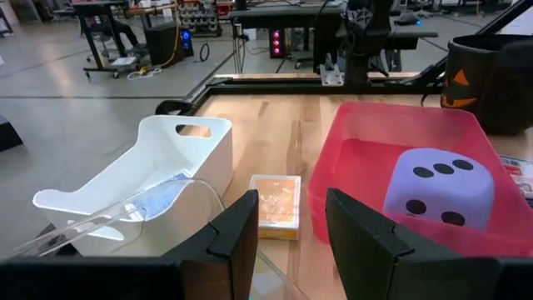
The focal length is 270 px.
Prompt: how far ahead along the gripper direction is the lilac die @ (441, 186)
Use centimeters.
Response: The lilac die @ (441, 186): 11.0cm.

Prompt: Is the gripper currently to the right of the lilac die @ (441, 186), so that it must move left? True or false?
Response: False

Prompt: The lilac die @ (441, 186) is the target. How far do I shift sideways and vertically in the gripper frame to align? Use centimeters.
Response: It's 13.8cm right and 5.0cm down.

